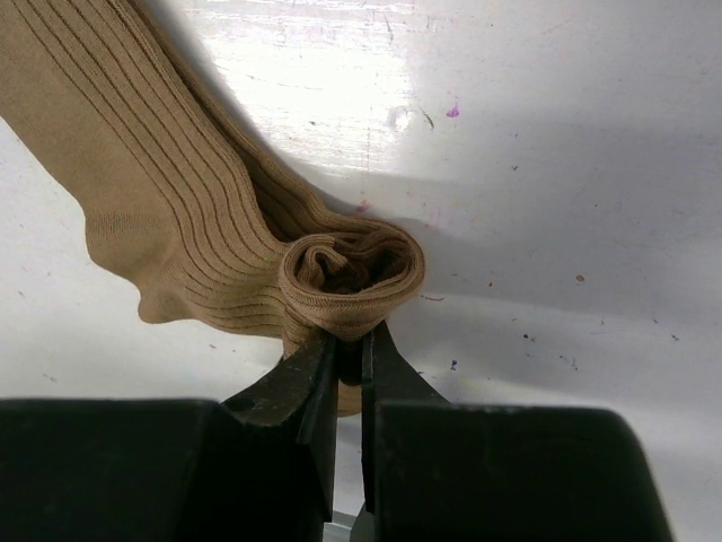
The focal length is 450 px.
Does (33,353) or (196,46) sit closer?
(196,46)

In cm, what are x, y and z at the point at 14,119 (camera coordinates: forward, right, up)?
(14.6, -11.8, 5.0)

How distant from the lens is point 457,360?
0.178 metres

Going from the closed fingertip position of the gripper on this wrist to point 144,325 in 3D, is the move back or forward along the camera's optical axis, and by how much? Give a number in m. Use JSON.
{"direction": "forward", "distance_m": 0.068}

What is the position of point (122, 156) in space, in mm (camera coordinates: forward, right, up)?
(145, -82, 37)

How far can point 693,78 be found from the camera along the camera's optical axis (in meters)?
0.100

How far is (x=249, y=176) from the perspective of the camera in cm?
14.1

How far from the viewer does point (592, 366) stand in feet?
0.535

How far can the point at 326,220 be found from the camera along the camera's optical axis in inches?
5.72

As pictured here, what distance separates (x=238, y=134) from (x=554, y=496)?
0.430 ft

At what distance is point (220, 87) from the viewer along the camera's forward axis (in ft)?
0.422

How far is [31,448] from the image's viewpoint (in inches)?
1.26

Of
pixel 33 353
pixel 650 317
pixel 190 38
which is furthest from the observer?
pixel 33 353

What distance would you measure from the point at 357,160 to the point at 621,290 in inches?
3.64

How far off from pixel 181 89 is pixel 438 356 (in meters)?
0.131

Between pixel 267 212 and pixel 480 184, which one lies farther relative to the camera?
pixel 267 212

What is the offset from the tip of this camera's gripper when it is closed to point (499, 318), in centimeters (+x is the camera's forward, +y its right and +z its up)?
(1.0, 5.2, 0.0)

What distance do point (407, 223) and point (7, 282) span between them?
0.214m

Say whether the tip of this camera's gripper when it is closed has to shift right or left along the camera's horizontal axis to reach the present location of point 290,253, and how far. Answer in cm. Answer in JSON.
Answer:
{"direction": "left", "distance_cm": 1.9}

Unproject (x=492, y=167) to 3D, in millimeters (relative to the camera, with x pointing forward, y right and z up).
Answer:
(125, 34, 28)

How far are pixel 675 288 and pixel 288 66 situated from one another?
132 mm

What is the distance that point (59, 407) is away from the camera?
0.034 m

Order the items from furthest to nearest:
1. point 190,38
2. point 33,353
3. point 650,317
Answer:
1. point 33,353
2. point 650,317
3. point 190,38

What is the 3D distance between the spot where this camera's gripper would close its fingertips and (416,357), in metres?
0.046

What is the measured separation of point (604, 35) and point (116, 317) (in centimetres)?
23.0

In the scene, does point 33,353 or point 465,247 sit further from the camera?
point 33,353

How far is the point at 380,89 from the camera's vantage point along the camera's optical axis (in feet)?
0.388
